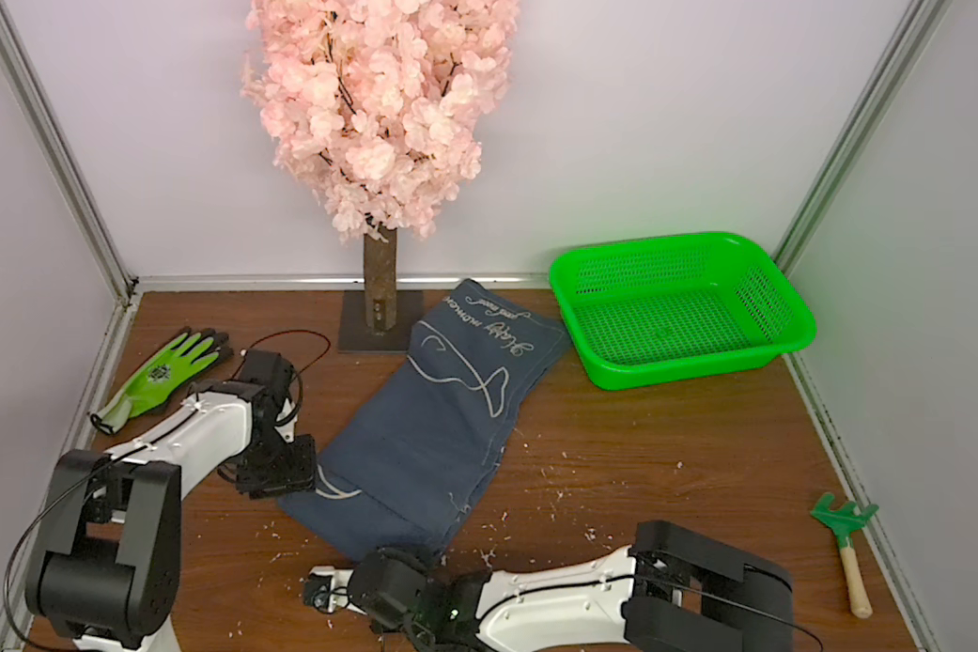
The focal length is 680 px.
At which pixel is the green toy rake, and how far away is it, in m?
(835, 515), 0.940 m
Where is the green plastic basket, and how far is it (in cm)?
(673, 309), 119.0 cm
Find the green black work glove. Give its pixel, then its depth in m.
(180, 358), 1.115 m
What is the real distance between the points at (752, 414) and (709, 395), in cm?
6.6
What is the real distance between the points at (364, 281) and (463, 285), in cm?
21.3
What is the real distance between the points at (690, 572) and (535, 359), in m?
0.597
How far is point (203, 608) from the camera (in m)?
0.875
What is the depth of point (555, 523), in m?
0.935
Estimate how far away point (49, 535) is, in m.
0.499
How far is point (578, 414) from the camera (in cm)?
105.4
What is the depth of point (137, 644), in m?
0.514
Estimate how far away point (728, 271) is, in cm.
117.2
